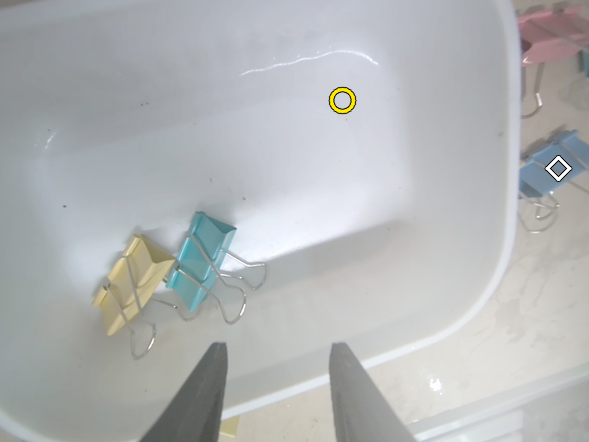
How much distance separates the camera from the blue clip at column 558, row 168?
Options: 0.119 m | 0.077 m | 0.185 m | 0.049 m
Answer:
0.185 m
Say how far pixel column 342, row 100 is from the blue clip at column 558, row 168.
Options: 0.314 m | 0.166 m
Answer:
0.166 m
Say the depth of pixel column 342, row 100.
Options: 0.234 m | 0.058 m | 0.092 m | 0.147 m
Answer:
0.147 m
